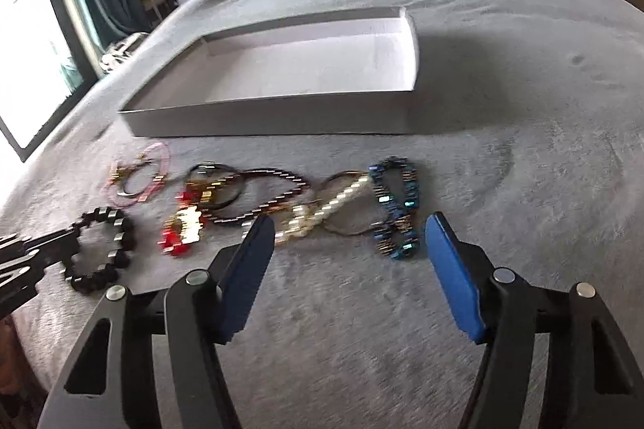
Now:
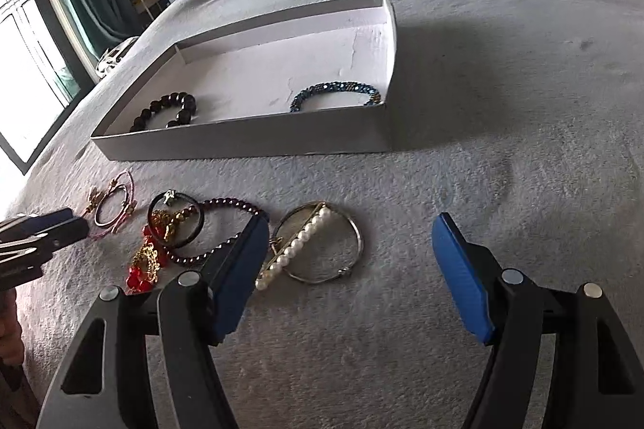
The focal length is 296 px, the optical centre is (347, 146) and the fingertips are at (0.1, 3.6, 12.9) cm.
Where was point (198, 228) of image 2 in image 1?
[237, 193]
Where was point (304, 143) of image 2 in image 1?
[339, 123]
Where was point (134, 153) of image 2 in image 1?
[165, 128]
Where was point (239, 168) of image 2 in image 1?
[277, 144]
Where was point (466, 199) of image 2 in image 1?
[476, 172]
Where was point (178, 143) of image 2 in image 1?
[215, 119]
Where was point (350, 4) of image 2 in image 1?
[370, 13]
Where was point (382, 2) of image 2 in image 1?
[399, 13]
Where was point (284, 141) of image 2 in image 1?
[320, 120]
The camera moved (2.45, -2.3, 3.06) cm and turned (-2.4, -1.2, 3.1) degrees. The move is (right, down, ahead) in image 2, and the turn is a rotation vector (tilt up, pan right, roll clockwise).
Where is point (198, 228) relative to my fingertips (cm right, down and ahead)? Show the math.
Match in image 1: (237, 193)
Lens distortion: too large to triangulate
Depth ≈ 15.7 cm
Right of the camera ≈ -9.0 cm
Down from the camera ≈ 4.9 cm
From the fingertips = (right, down, depth) - fingertips = (-9.0, 4.9, 15.7) - (0.1, 3.6, 12.9) = (-9.1, 1.3, 2.8) cm
Between the fingers? no
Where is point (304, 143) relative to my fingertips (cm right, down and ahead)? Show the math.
Match in image 1: (339, 123)
Lens distortion: small
Without the rotation = (339, 123) rotated by (2.4, 1.2, -3.1) degrees = (344, 111)
Parallax in x = 344 - 304 = 40 px
Pixels from centre = 344 - 347 = -3 px
Depth = (focal length * move right - pixels from centre * move ahead) / parallax = (296 * 2.45 - (-3) * 3.06) / 40 = (725.2 - (-9.18)) / 40 = 734.38 / 40 = 18.4 cm
Right of the camera = (x - centre x) * depth / focal length = (304 - 347) * 18.4 / 296 = -2.7 cm
Down from the camera = (y - centre y) * depth / focal length = (143 - 146) * 18.4 / 296 = -0.2 cm
From the fingertips = (right, down, depth) - fingertips = (-2.7, -0.2, 18.4) - (0.1, 3.6, 12.9) = (-2.8, -3.8, 5.5) cm
Between the fingers? no
